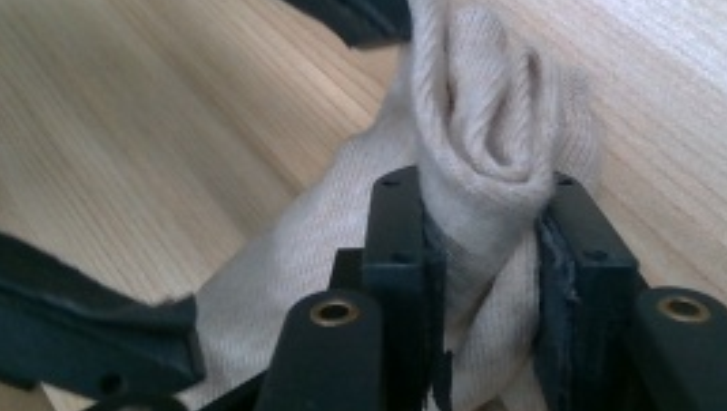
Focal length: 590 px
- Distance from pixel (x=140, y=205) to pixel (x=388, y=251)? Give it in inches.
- I get 4 inches.
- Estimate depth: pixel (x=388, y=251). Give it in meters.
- Around 0.07 meters.
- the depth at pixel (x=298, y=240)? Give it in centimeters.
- Depth: 10 centimeters.
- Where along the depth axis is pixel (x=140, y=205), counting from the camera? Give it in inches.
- About 6 inches.
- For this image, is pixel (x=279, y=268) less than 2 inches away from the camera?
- No
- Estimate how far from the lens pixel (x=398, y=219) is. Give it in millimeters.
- Estimated at 75 millimeters.
